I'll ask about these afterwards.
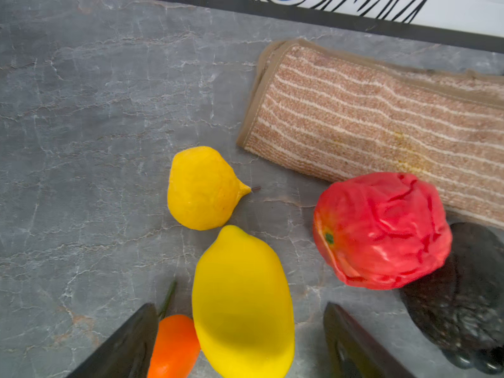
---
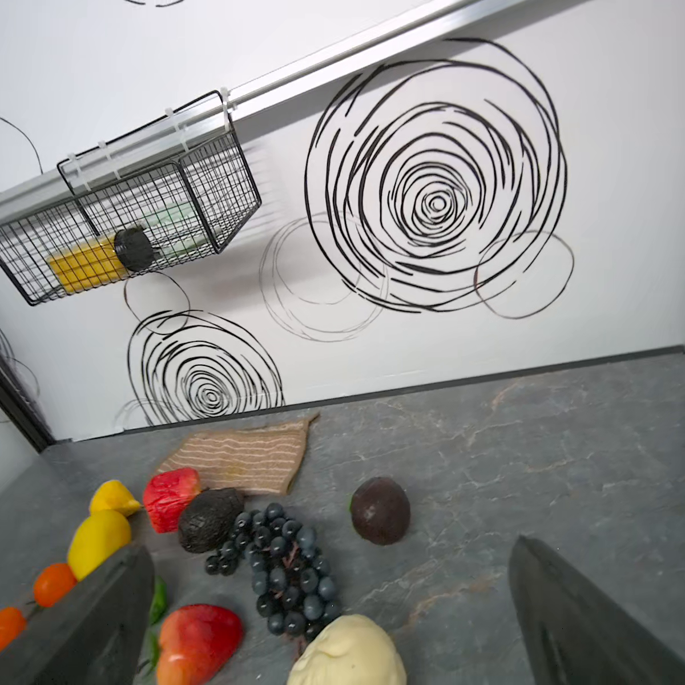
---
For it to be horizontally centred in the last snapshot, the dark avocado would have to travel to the right.
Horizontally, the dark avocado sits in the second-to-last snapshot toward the right.
